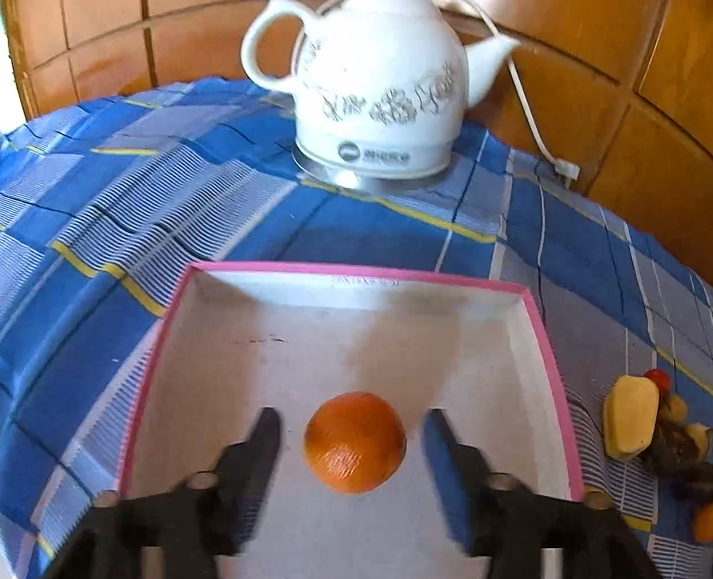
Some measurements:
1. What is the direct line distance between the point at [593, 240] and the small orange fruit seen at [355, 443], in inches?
~12.4 in.
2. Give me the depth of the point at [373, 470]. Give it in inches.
~3.9 in.
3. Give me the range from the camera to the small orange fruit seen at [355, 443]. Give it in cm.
~10.0 cm.
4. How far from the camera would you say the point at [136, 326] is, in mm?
~166 mm.
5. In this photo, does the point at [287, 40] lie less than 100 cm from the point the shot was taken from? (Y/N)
Y.
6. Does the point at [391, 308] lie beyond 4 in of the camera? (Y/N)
Y.
